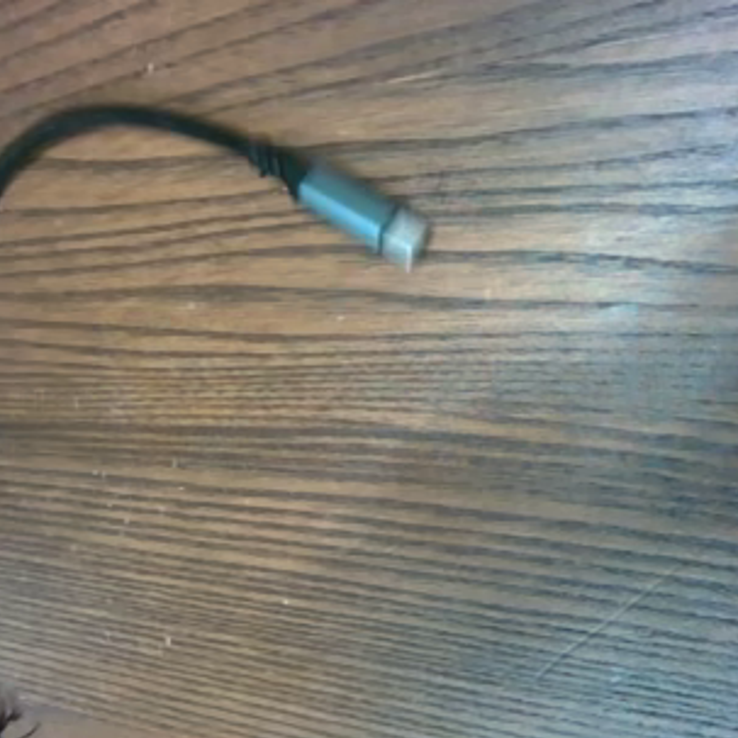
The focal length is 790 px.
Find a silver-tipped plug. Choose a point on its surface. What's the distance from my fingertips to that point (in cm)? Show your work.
Where the fingertips would meet: at (396, 724), depth: about 9.5 cm
Silver-tipped plug: at (337, 196), depth: about 17.0 cm
Forward = object depth - fingertip depth = 17.0 - 9.5 = 7.5 cm
Right of the fingertips: about -1.3 cm
Down from the fingertips: about -8.6 cm
Straight-line distance = sqrt(forward^2 + right^2 + down^2) = sqrt(7.5^2 + (-1.3)^2 + (-8.6)^2) = 11.5 cm
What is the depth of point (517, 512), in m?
0.17
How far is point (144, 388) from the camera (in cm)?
20.4
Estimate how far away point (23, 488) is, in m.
0.23
